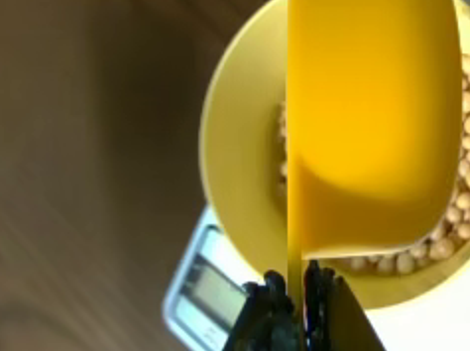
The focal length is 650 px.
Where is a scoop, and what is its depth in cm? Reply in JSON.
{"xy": [373, 32], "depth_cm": 10.7}
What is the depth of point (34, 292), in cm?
39.5
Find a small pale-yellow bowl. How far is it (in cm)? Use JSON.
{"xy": [240, 155], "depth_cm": 25.1}
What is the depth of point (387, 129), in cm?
10.4
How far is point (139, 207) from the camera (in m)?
0.367
